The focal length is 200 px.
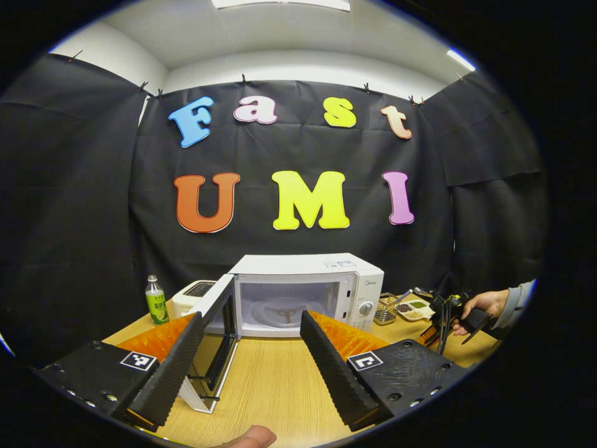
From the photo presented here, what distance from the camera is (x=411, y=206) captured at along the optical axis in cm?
90.5

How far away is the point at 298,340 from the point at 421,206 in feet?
2.99

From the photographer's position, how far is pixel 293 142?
887mm

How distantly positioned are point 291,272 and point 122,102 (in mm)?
1185

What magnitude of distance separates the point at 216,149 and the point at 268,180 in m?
0.31

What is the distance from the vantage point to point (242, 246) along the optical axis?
31.84 inches

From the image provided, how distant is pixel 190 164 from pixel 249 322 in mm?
793

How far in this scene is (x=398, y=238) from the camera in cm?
88.8

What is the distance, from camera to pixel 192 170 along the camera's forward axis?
0.78 m

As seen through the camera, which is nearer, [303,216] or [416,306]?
[416,306]

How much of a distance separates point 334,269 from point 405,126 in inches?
42.55

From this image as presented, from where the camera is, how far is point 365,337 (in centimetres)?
10.1

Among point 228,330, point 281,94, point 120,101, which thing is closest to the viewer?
point 228,330

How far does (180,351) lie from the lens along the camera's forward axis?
7.4cm

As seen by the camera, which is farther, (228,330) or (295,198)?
(295,198)

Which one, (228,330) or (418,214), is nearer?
(228,330)

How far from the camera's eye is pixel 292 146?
885 mm

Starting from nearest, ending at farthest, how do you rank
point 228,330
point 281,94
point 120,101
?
1. point 228,330
2. point 120,101
3. point 281,94

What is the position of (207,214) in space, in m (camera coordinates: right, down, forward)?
(-0.387, -0.048, 0.784)

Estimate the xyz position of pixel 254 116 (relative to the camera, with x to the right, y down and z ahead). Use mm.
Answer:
(-194, -626, 865)

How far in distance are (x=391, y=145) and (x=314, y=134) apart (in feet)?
1.38

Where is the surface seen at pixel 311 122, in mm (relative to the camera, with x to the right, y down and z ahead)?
(94, -588, 903)

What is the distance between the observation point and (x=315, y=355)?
0.10 m
